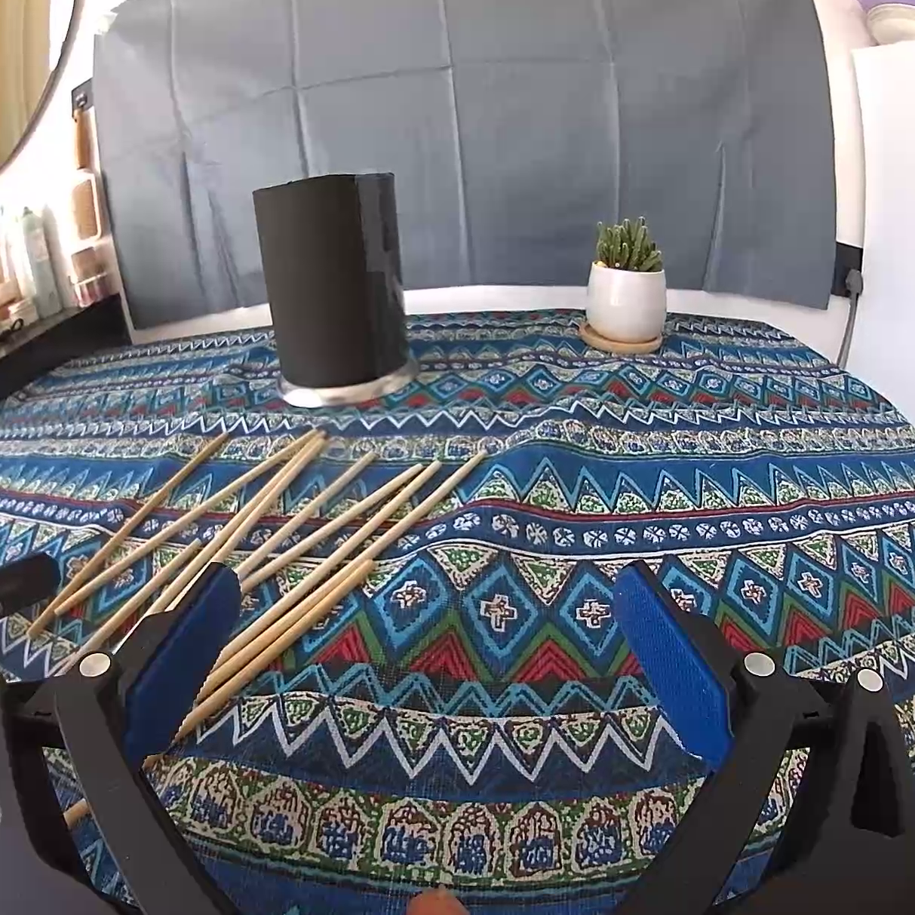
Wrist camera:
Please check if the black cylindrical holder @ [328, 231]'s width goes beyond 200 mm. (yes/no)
no
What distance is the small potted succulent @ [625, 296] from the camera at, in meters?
0.36 m
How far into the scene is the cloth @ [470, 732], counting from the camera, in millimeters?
124 mm
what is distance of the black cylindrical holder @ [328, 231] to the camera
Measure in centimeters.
28 cm
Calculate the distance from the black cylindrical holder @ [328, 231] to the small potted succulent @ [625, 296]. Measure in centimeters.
26 cm
